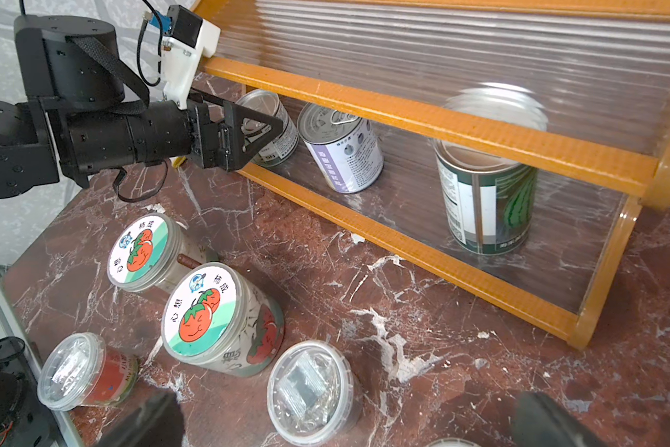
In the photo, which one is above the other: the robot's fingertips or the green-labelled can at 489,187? The green-labelled can at 489,187
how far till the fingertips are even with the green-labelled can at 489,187 Around 16.0 cm
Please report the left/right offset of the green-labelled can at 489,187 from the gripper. 9.6 cm to the right
